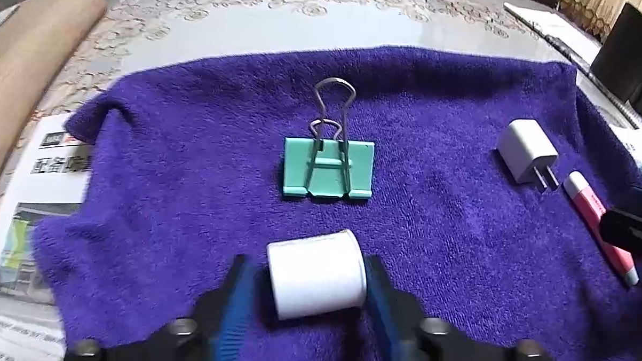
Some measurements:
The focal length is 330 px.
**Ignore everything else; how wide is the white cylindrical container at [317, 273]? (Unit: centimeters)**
3.2 centimeters.

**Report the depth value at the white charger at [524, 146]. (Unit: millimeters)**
155 millimeters.

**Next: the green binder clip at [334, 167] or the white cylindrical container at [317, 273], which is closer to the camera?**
The white cylindrical container.

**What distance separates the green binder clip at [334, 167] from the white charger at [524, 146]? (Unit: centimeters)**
11.1 centimeters.

